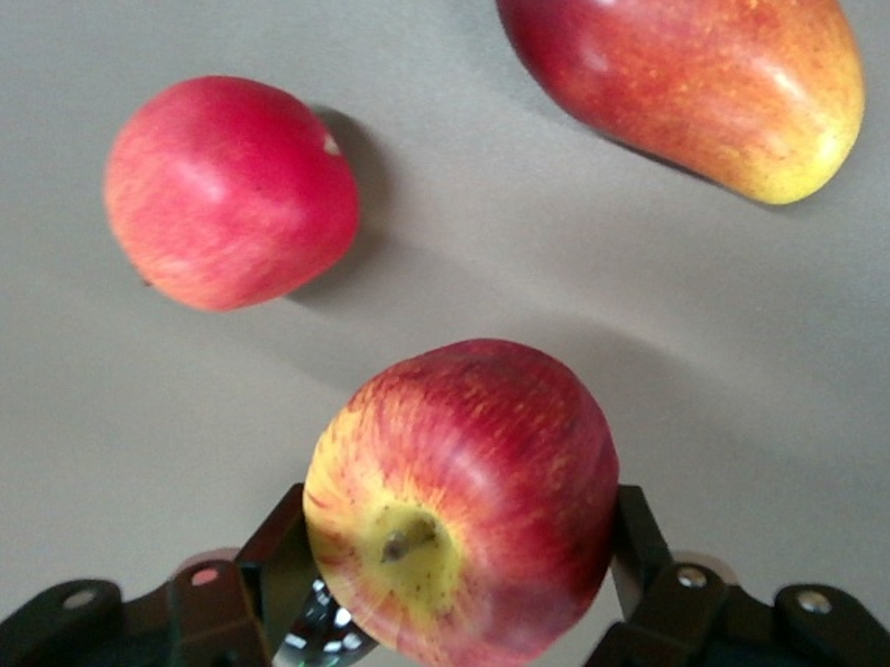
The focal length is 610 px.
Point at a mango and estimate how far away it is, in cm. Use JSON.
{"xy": [678, 52], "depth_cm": 15.5}
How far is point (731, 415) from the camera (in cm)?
22.5
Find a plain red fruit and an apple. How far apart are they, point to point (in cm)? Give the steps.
Plain red fruit: at (231, 190), depth ≈ 17.8 cm
Apple: at (460, 519), depth ≈ 12.2 cm
Difference in the image plane ≈ 10.5 cm
Depth difference = 17.8 - 12.2 = 5.6 cm
Total distance = sqrt(difference in the image plane^2 + depth difference^2) = sqrt(10.5^2 + 5.6^2) = 11.9 cm
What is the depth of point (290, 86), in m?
0.234
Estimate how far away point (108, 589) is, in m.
0.105
